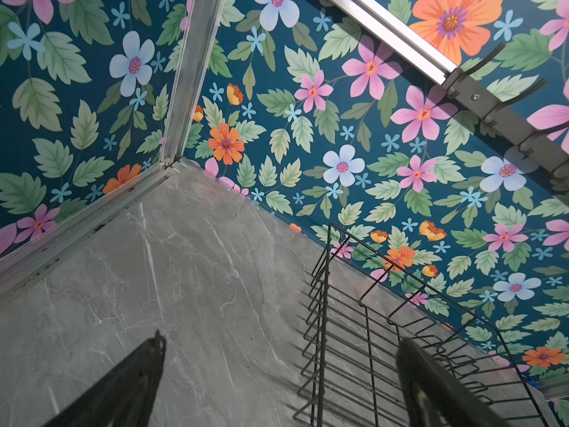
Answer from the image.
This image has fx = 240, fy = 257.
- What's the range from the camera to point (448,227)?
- Around 53.7 cm.
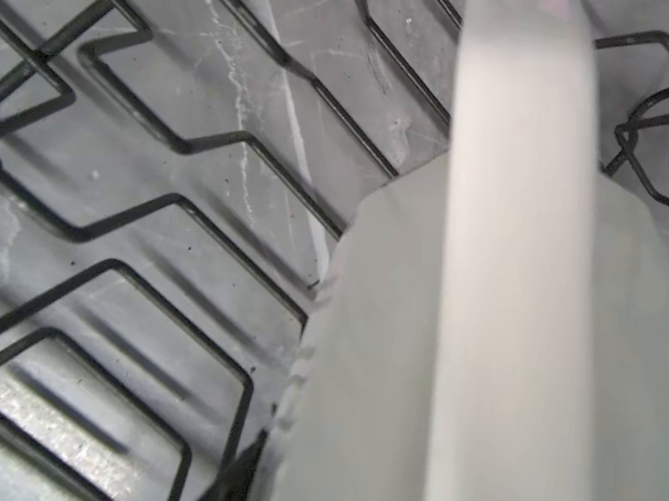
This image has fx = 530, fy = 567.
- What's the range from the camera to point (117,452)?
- Around 22.6 cm.
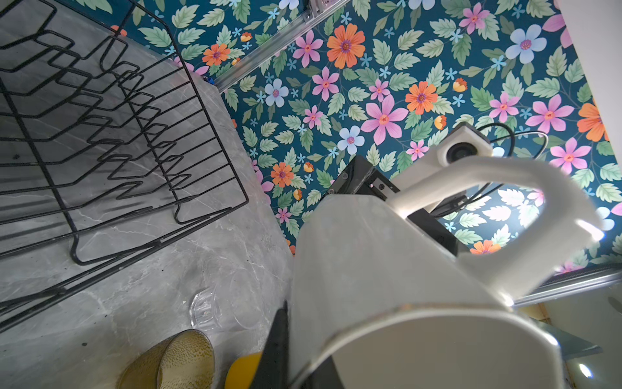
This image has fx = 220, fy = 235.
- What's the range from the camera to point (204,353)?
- Around 25.5 cm.
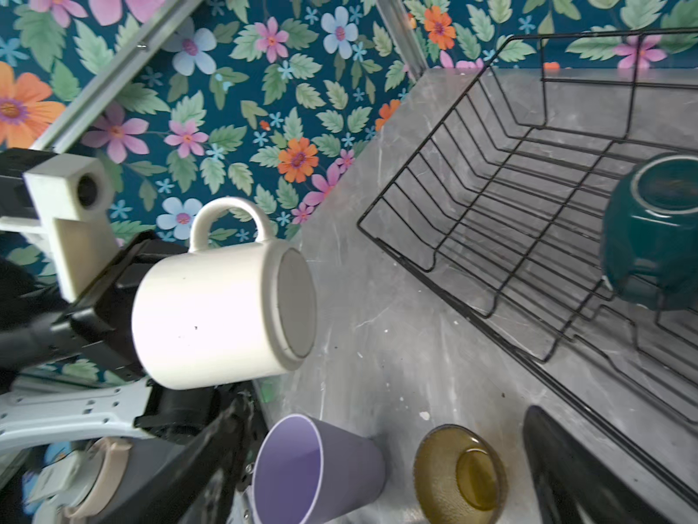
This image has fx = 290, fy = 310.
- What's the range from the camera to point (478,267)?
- Around 38.3 cm.
